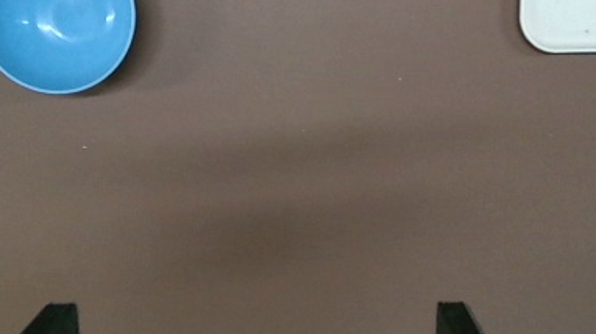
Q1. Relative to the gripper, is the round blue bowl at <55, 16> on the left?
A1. yes

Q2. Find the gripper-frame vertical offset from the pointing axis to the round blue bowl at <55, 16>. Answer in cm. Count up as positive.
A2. 9.2

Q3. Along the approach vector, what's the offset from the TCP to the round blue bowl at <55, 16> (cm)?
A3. 38.3

